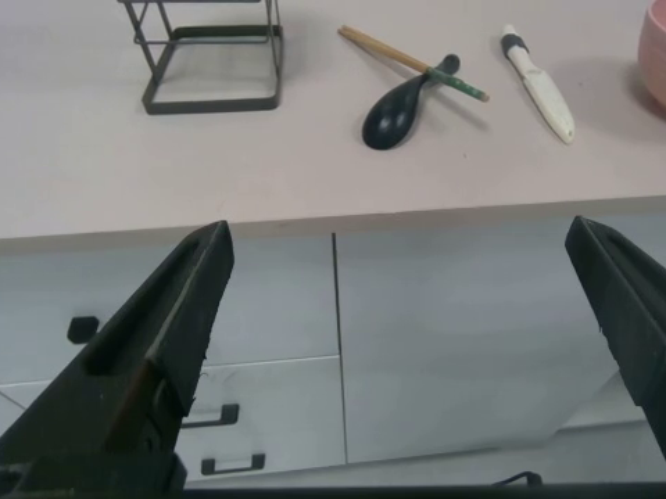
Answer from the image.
Q: Estimate the depth separation of the spot at pixel (358, 391) relative to the spot at pixel (158, 118).
A: Just about 19.5 centimetres.
Q: Give me the range from the camera to the spot at pixel (322, 67).
A: It's about 45.2 centimetres away.
Q: How far apart are the spot at pixel (168, 196) and the spot at pixel (629, 435) in real space, point to point?
A: 105.7 centimetres
Q: The spot at pixel (217, 147) and the spot at pixel (629, 435): which is further from the camera?
A: That would be the spot at pixel (629, 435).
Q: Estimate how far the spot at pixel (358, 391) lies from the spot at pixel (558, 219) in the physical scene.
A: Estimated: 35.7 centimetres.
Q: What's the camera's distance to the spot at pixel (168, 196)?
A: 33.4 centimetres or so.
